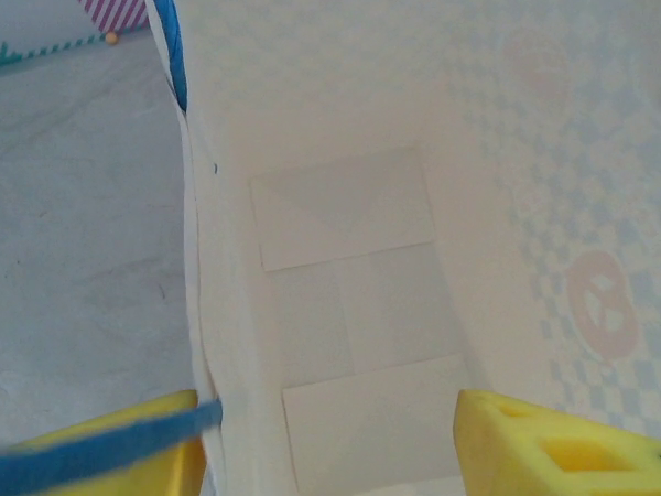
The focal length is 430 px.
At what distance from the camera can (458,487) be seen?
0.323 m

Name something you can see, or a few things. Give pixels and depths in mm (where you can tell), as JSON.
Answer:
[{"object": "blue cord handle", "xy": [93, 453]}, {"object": "bag floor", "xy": [357, 315], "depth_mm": 358}]

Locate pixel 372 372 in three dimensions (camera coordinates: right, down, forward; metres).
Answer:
(0.034, 0.100, 0.347)

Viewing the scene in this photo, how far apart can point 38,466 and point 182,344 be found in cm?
30.9

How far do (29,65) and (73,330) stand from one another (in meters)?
0.273

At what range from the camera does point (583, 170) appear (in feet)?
0.649

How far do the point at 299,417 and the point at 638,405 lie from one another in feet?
0.747

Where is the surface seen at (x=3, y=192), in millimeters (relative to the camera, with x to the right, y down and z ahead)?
(-299, -51, 391)

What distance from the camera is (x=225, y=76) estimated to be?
215 millimetres

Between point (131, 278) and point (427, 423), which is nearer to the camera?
point (427, 423)

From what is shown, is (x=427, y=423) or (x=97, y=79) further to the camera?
(x=97, y=79)

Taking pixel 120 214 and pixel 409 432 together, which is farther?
pixel 120 214

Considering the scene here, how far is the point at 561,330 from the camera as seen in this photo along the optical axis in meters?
0.244

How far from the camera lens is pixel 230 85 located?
224 mm

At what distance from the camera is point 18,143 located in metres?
0.404

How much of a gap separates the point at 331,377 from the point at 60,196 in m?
0.292

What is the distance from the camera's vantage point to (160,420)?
7.4 cm

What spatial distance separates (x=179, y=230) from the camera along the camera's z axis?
38.0 cm
